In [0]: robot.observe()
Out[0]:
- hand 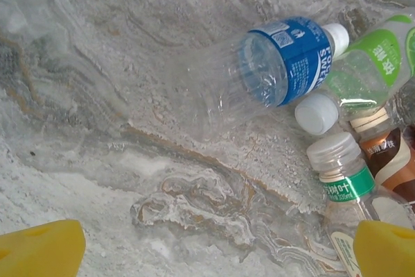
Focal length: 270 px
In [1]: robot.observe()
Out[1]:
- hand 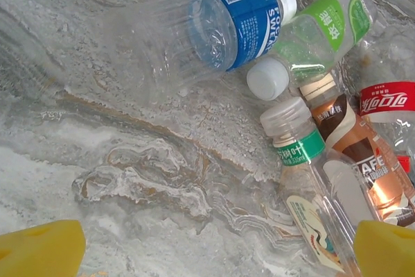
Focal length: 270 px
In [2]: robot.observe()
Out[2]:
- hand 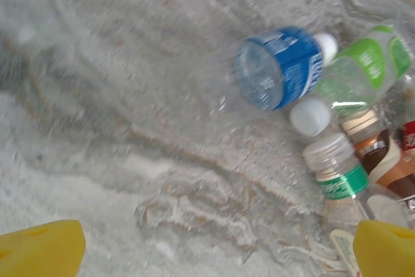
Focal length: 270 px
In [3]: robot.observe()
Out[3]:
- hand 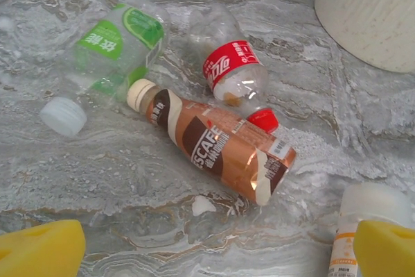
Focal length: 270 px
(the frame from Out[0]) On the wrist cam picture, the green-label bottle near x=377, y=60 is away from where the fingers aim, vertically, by 30 millimetres up.
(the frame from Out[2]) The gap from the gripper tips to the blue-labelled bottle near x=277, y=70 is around 144 millimetres.
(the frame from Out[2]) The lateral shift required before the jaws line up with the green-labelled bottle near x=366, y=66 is 134 millimetres right.
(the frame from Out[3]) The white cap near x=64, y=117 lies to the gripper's left.
